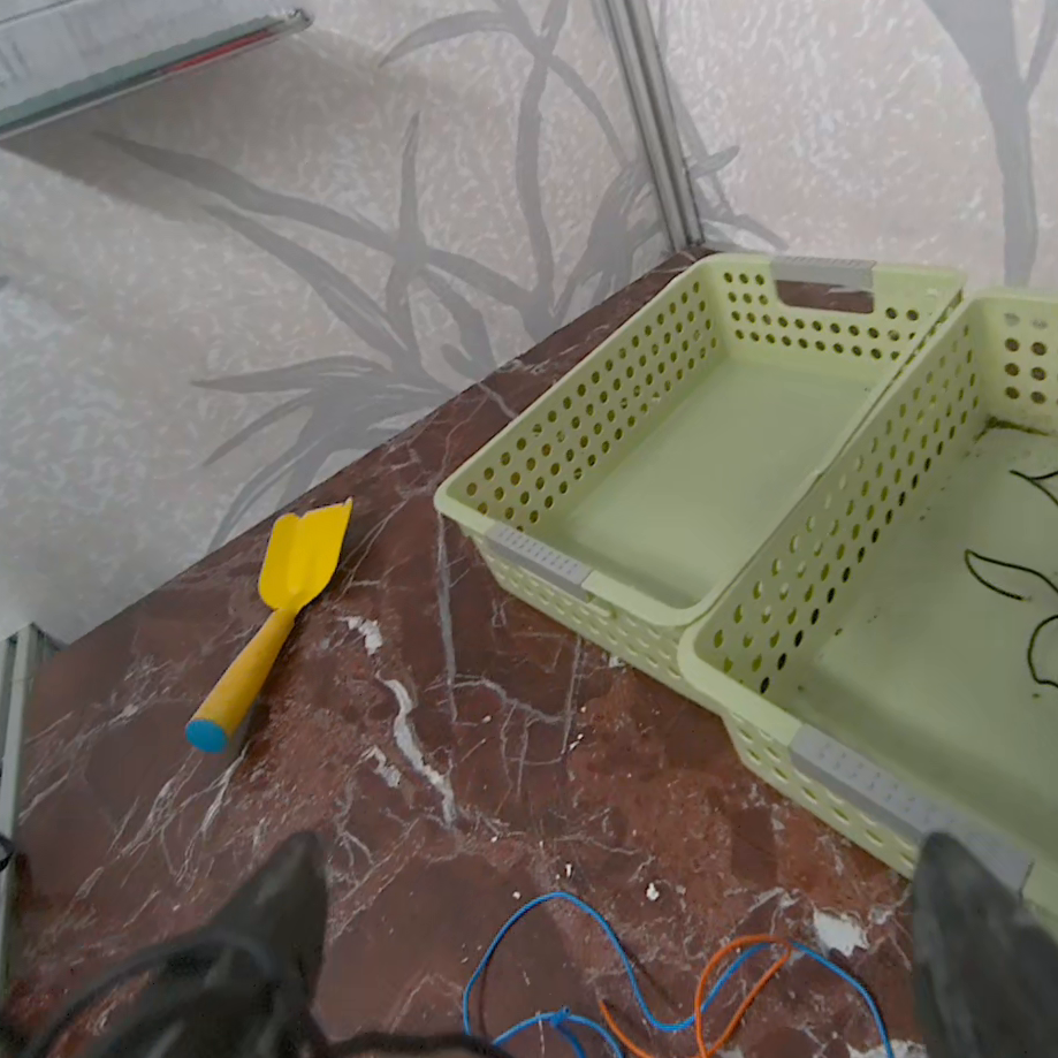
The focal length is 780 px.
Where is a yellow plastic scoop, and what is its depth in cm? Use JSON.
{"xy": [310, 535], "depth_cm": 60.7}
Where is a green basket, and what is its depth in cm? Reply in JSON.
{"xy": [855, 660], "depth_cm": 38.9}
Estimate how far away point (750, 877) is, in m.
0.329
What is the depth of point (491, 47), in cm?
72.9
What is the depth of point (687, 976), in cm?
30.9
